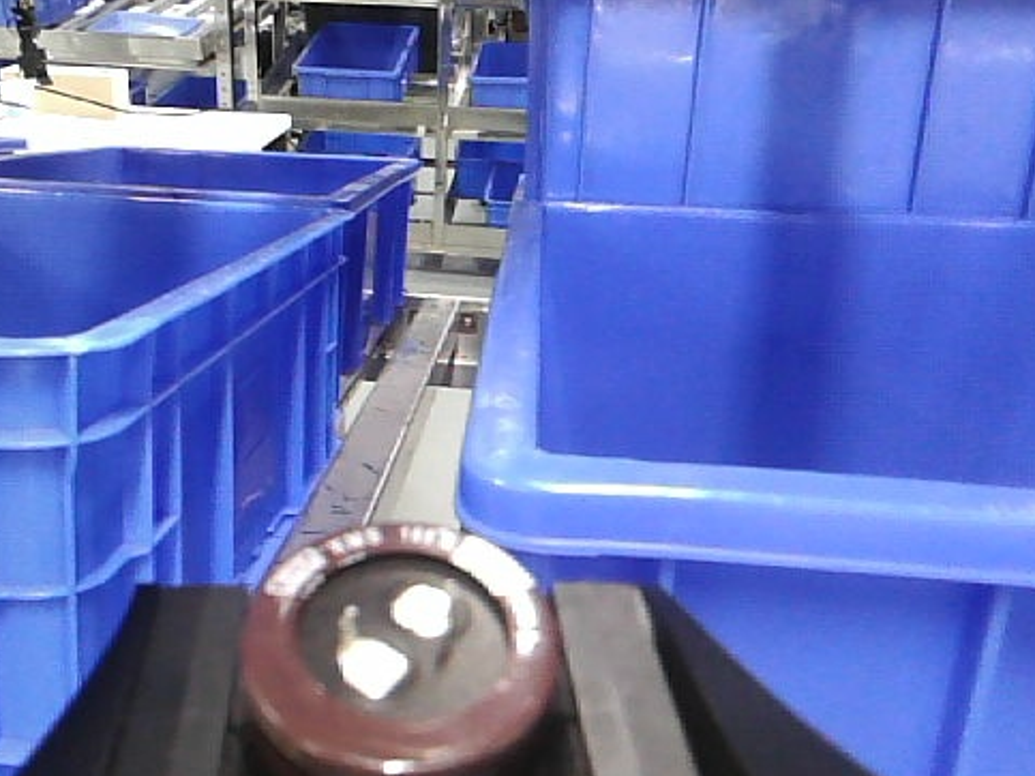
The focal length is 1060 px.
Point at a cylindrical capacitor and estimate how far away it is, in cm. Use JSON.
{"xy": [399, 642], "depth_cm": 9.6}
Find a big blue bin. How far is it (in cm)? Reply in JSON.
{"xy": [804, 423], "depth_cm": 65.1}
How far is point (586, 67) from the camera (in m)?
0.64
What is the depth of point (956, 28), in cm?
59.6
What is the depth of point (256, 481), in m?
0.51
